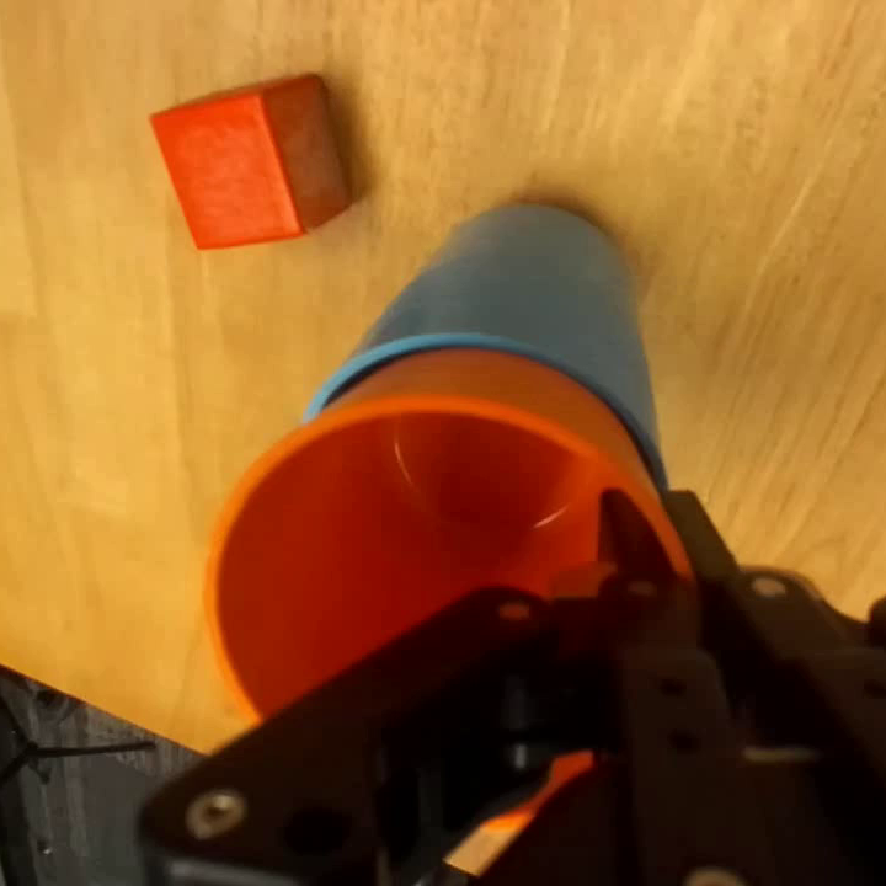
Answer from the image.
> Give me the direct distance from the red block @ (247, 143) to the blue cup @ (521, 291). Answer in m. Use a full sentence.
The real-world distance between the red block @ (247, 143) and the blue cup @ (521, 291) is approximately 0.098 m.
> I'm wondering whether the red block is less wide than 0.07 m. True or false?
true
